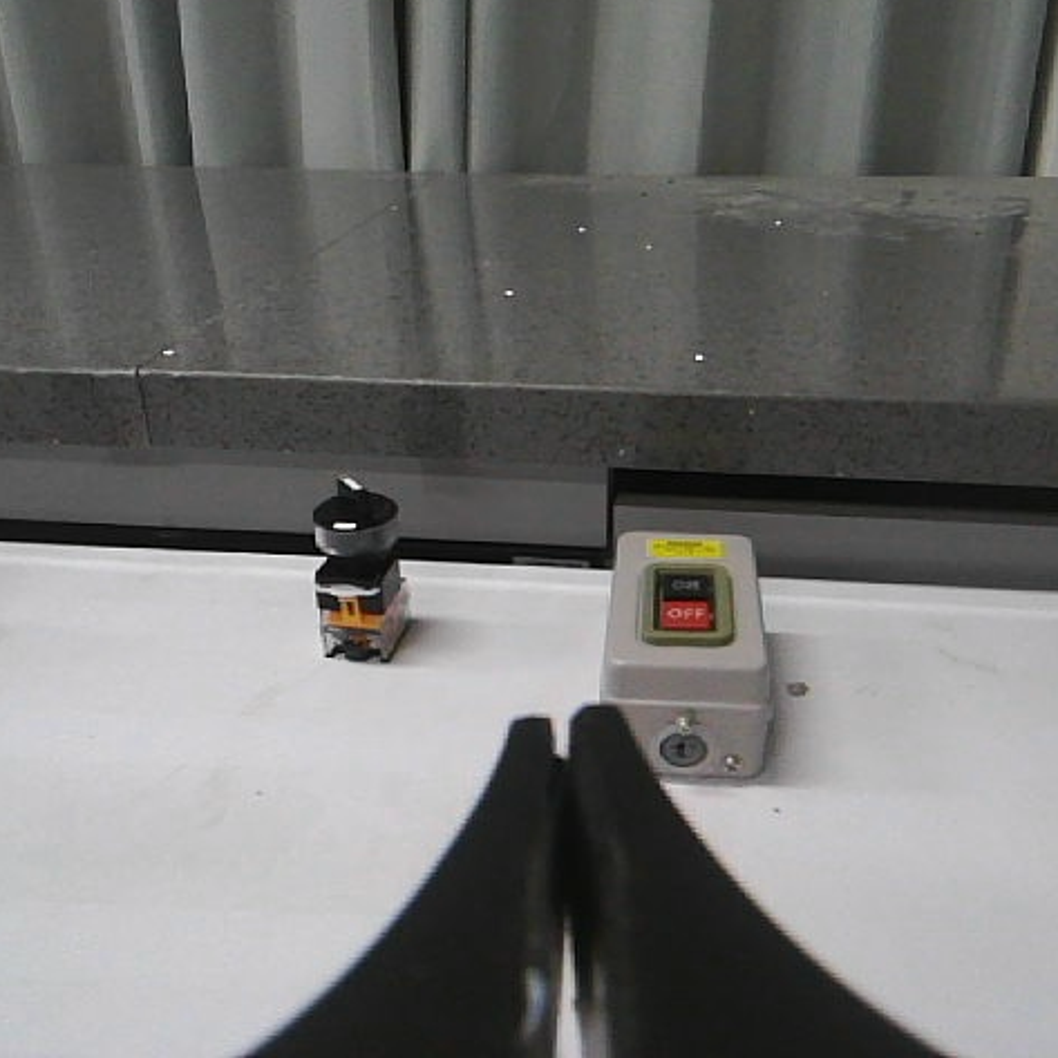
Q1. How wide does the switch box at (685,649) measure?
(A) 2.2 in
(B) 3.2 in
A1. A

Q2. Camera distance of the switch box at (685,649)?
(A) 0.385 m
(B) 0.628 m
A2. A

